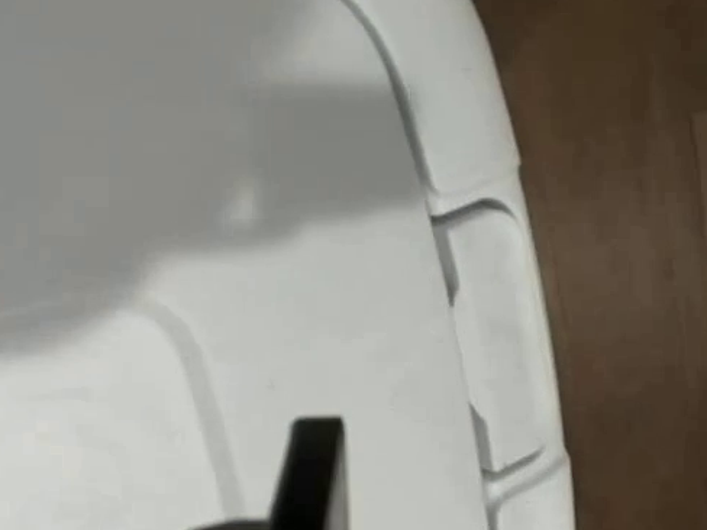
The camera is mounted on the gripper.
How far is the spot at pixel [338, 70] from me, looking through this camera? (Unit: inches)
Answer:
I'd estimate 11.9 in.
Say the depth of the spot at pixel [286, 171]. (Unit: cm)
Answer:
Close to 29.7 cm.
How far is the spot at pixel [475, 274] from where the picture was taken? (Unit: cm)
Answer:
Roughly 33.2 cm from the viewpoint.
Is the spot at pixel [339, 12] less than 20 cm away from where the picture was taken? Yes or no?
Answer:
no
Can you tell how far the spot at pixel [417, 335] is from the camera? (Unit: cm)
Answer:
Estimated at 32.0 cm.
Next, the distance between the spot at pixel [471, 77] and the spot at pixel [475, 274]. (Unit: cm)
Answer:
Somewhere around 6.0 cm.
